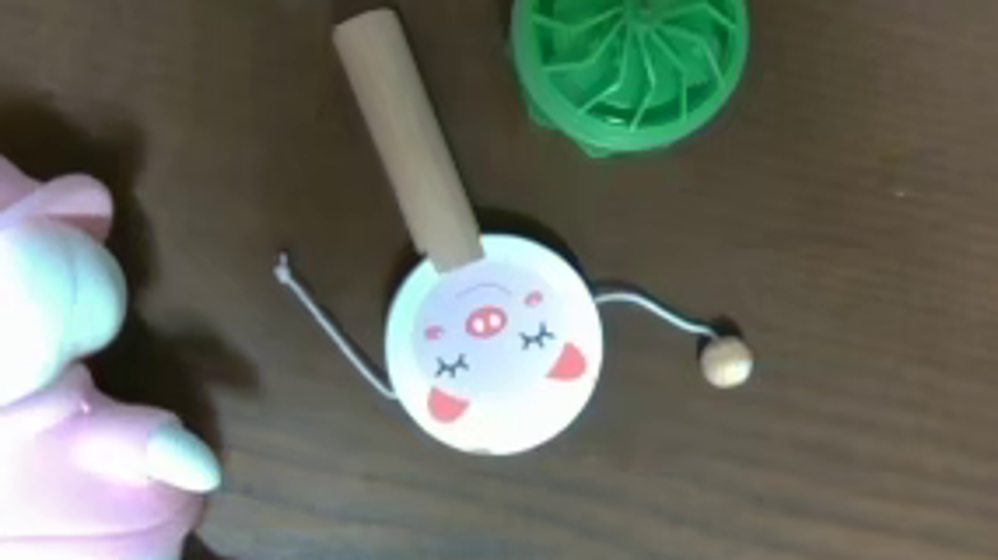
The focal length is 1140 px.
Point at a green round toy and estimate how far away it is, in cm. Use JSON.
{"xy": [628, 29], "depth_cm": 23.9}
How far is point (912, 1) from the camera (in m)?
0.277
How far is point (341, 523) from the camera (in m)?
0.266
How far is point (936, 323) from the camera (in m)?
0.283
